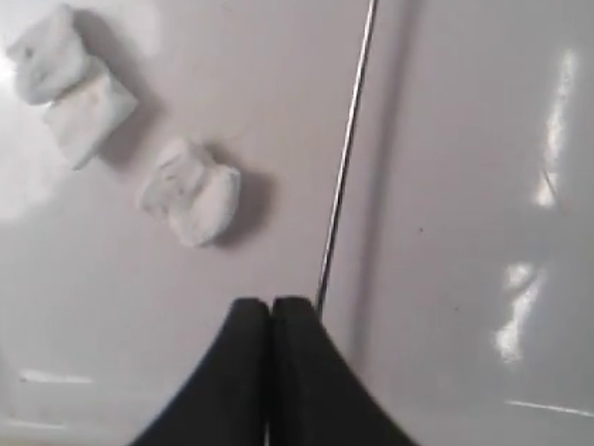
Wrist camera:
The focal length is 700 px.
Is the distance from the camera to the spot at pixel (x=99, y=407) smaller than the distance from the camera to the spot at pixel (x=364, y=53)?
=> no
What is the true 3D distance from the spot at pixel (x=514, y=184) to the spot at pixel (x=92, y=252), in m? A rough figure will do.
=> 0.13 m
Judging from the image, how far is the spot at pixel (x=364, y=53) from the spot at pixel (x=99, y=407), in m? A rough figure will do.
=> 0.14 m
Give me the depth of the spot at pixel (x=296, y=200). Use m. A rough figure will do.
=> 0.20 m
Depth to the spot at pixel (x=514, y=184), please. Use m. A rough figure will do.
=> 0.19 m
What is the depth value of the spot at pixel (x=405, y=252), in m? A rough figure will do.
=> 0.20 m
